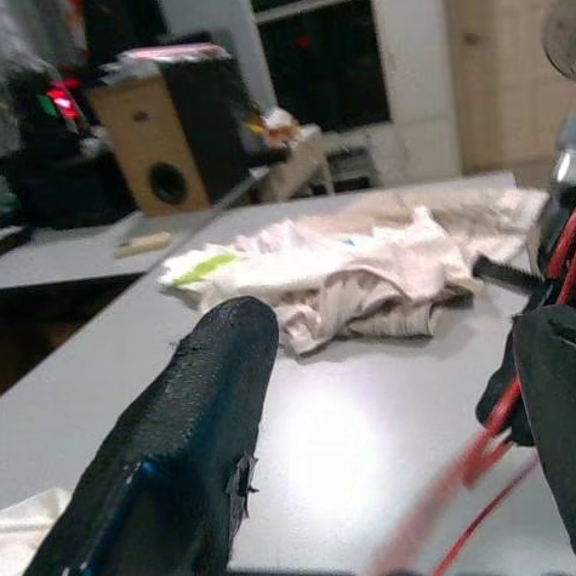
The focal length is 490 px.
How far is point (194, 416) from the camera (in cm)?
6.2
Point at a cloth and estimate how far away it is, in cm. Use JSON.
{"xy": [369, 269], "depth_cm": 59.9}
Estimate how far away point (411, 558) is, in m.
0.362
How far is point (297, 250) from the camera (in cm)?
68.3
